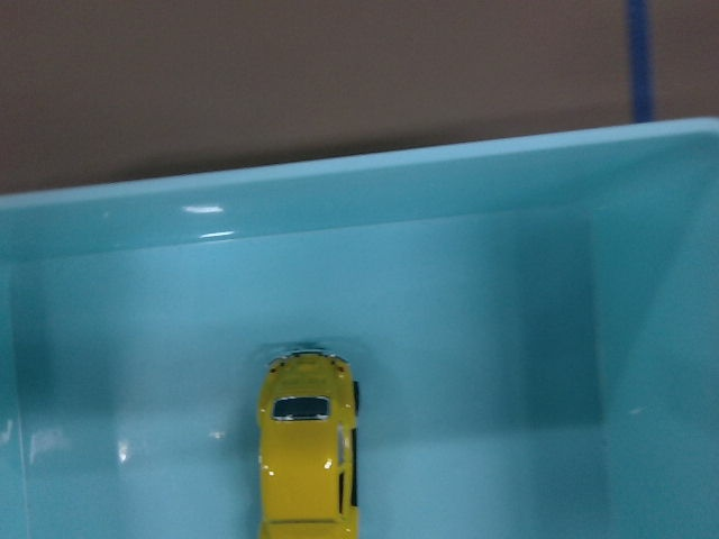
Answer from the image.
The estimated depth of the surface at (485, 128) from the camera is 263 millimetres.
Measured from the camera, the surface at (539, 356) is 263 millimetres away.
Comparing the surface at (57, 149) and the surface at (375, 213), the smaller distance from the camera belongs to the surface at (375, 213).
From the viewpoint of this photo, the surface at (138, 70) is 280 millimetres away.
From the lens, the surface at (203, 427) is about 273 millimetres away.
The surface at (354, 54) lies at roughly 269 millimetres from the camera.
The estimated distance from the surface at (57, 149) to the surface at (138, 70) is 62 millimetres.
